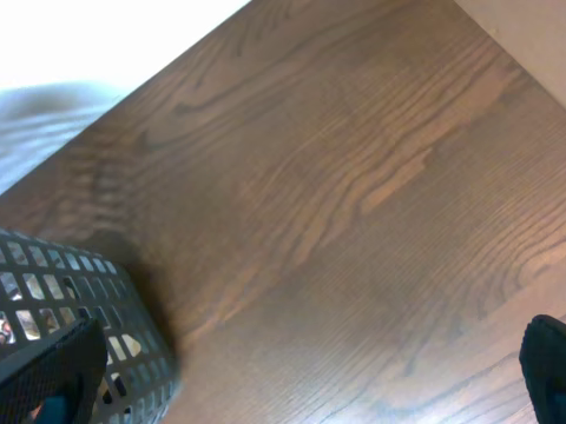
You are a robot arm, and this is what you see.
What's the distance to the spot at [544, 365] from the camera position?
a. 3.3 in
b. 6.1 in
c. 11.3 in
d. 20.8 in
a.
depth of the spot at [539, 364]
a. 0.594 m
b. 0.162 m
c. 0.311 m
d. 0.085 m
d.
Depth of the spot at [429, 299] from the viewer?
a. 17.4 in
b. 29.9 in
a.
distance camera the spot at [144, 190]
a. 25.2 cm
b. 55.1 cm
b.
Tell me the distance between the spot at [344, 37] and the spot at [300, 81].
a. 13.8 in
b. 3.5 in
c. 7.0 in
b.
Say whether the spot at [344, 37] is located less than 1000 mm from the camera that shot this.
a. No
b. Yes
b.
